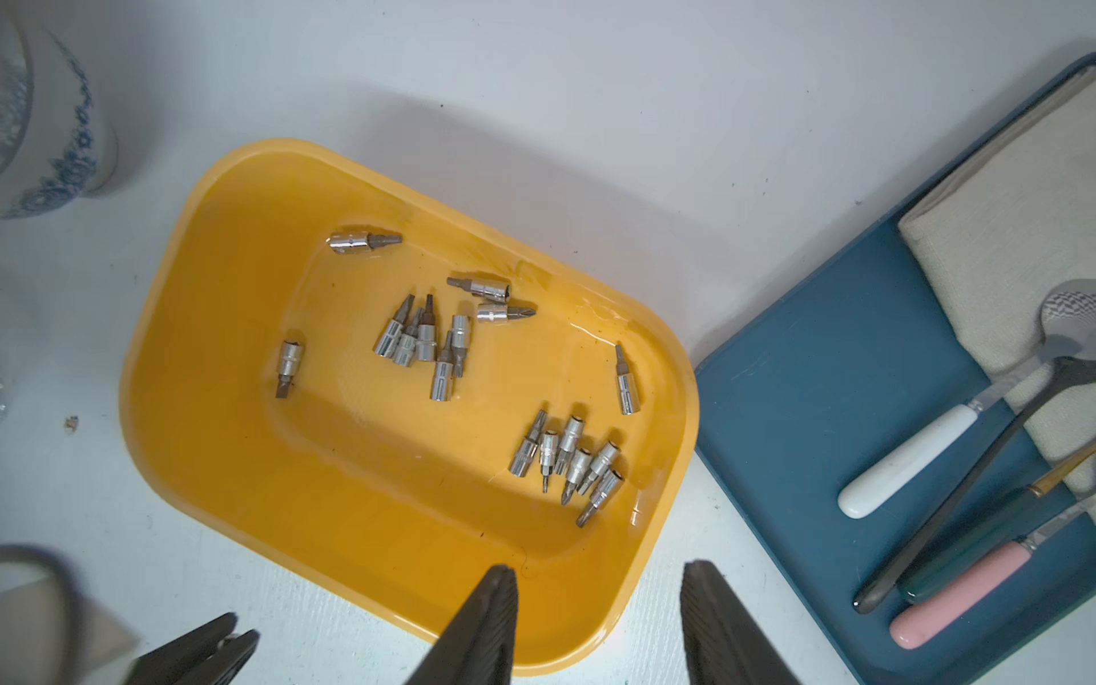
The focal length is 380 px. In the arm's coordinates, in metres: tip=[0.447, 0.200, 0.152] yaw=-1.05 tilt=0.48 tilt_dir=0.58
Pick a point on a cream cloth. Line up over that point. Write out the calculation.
Cream cloth: pixel (999, 234)
Going straight down, the gripper lands at: (576, 450)
Error right in the picture ~ 0.219 m
Error up in the picture ~ 0.112 m
Picture right, in the arm's axes = (cos(yaw), sin(yaw)) = (cos(-1.05), sin(-1.05)) = (0.498, -0.867)
Picture up, in the arm's axes = (-sin(yaw), cos(yaw)) = (0.867, 0.498)
Move = error right * picture right + error up * picture up = 0.219 * (0.498, -0.867) + 0.112 * (0.867, 0.498) = (0.206, -0.134) m
Target = tip + move = (0.447, 0.200) + (0.206, -0.134) = (0.653, 0.066) m
Length of the move = sqrt(0.206**2 + (-0.134)**2) = 0.246 m
Lined up to begin with (within 0.02 m)? 0.246 >= 0.02, so no
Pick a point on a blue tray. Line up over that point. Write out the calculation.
Blue tray: pixel (846, 367)
Going straight down, the gripper lands at: (576, 450)
Error right in the picture ~ 0.157 m
Error up in the picture ~ 0.046 m
Picture right, in the arm's axes = (cos(yaw), sin(yaw)) = (cos(-1.05), sin(-1.05)) = (0.498, -0.867)
Picture up, in the arm's axes = (-sin(yaw), cos(yaw)) = (0.867, 0.498)
Move = error right * picture right + error up * picture up = 0.157 * (0.498, -0.867) + 0.046 * (0.867, 0.498) = (0.118, -0.113) m
Target = tip + move = (0.447, 0.200) + (0.118, -0.113) = (0.565, 0.087) m
Length of the move = sqrt(0.118**2 + (-0.113)**2) = 0.163 m
Lined up to begin with (within 0.02 m)? 0.163 >= 0.02, so no
